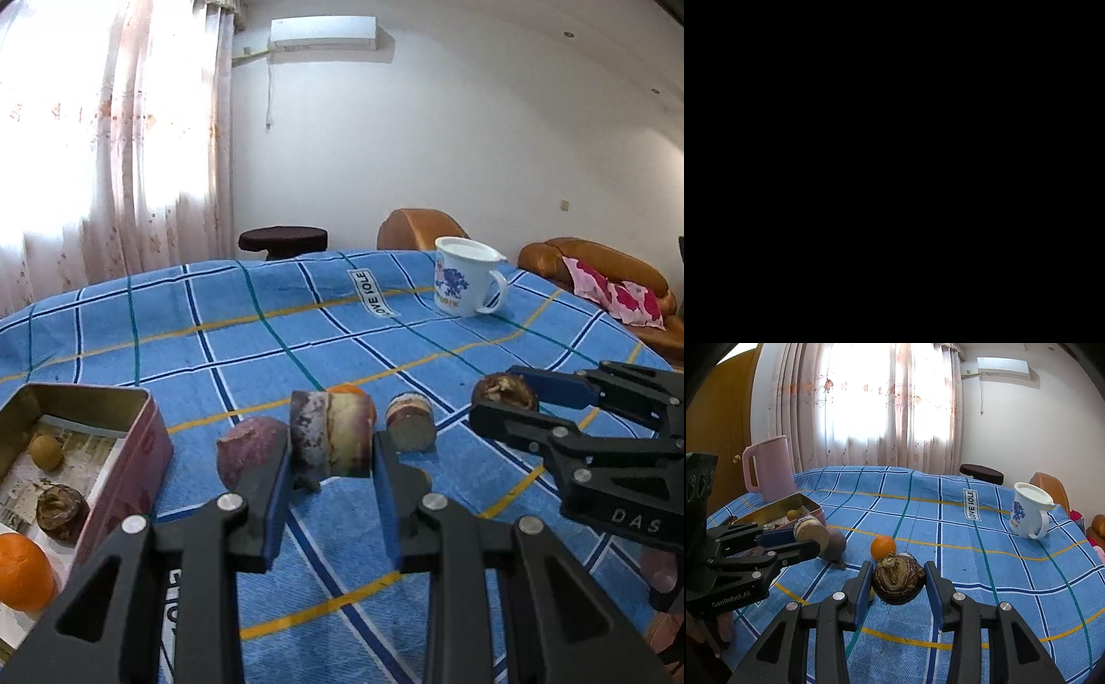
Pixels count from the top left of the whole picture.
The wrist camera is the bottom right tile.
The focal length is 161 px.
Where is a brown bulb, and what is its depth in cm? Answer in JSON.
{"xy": [898, 582], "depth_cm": 10.1}
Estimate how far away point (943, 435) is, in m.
1.825
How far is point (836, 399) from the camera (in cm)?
85.9
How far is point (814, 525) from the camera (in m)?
0.133
